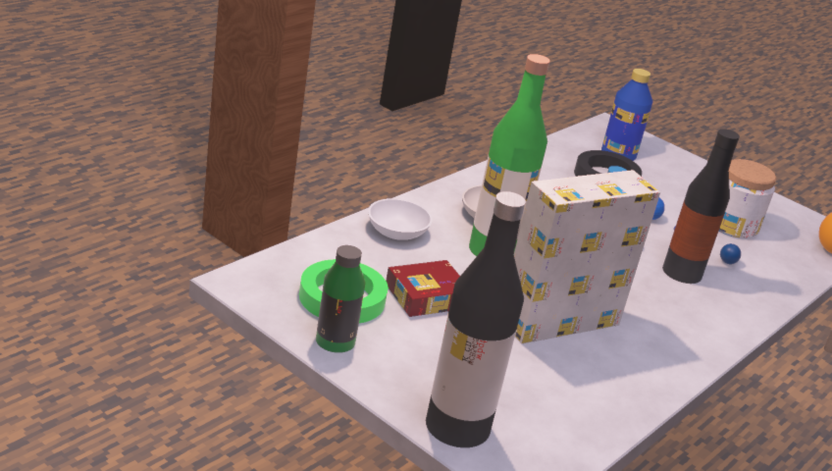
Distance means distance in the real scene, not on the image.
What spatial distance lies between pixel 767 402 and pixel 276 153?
52.19 inches

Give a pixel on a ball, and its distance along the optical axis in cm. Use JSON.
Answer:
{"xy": [730, 253], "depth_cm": 169.7}

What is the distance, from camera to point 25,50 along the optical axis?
373.4 centimetres

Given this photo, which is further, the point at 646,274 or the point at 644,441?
the point at 646,274

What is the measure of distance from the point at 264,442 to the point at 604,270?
109.4cm

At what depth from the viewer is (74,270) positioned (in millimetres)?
2717

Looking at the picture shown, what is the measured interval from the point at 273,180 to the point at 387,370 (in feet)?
4.719

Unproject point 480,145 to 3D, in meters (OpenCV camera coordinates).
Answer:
(0.210, -0.293, 3.671)

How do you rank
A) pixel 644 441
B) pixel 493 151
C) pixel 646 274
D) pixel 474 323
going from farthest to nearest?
1. pixel 646 274
2. pixel 493 151
3. pixel 644 441
4. pixel 474 323

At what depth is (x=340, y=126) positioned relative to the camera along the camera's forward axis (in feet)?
11.908

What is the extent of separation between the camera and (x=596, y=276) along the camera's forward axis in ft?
4.741

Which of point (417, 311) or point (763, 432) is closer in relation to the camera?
point (417, 311)

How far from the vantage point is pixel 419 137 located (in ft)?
11.969

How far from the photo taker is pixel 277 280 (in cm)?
148.5

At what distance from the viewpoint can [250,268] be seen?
1.498 meters

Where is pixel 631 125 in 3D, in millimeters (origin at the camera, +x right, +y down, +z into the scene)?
(370, -190, 1933)

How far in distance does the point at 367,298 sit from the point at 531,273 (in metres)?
0.211

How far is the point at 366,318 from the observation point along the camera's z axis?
4.701 ft
